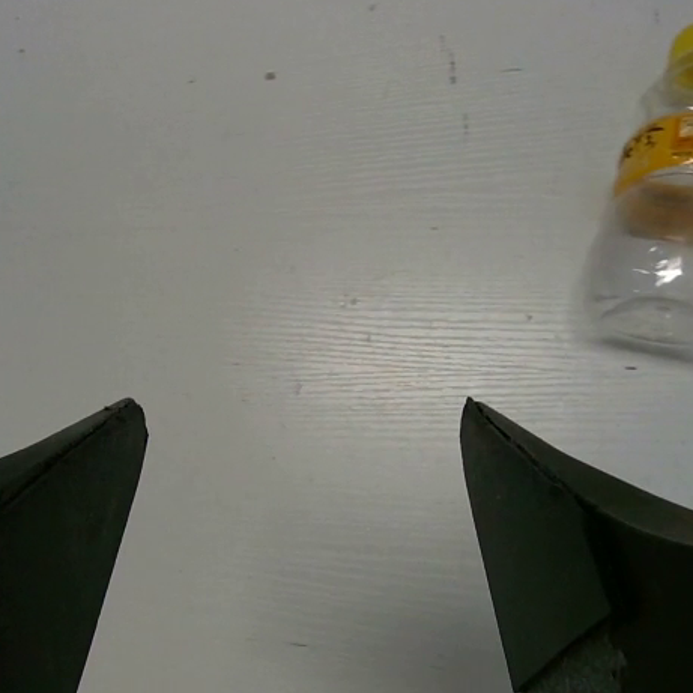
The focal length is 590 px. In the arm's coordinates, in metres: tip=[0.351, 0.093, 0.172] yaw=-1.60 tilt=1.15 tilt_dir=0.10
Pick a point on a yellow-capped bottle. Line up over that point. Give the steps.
Yellow-capped bottle: pixel (675, 272)
Going straight down, the gripper lands at: (405, 457)
Error right in the image ≈ 0.131 m
Error up in the image ≈ 0.083 m
Image right, in the arm's axes = (cos(yaw), sin(yaw)) = (cos(-1.60), sin(-1.60)) = (-0.029, -1.000)
Image up, in the arm's axes = (-sin(yaw), cos(yaw)) = (1.000, -0.029)
Move = error right × image right + error up × image up = 0.131 × (-0.029, -1.000) + 0.083 × (1.000, -0.029) = (0.079, -0.133) m
Goal = tip + move = (0.351, 0.093) + (0.079, -0.133) = (0.430, -0.040) m
Distance to move = √(0.079² + (-0.133)²) = 0.155 m
Already lined up (within 0.02 m)? 0.155 ≥ 0.02, so no
